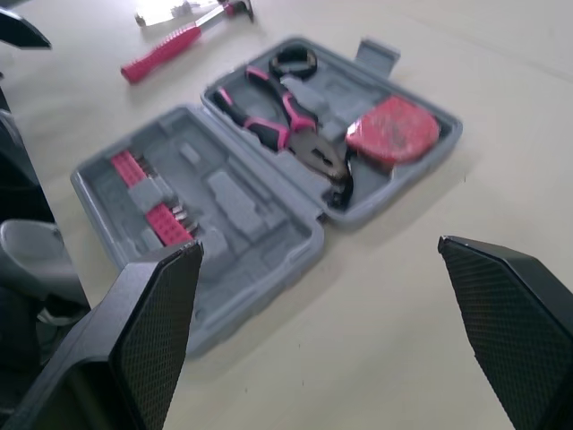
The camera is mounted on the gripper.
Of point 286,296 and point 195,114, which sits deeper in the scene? Point 195,114
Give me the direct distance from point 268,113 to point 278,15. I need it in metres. 0.196 m
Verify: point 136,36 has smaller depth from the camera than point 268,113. Nope
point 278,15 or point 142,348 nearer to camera Point 142,348
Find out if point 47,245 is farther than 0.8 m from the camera Nope
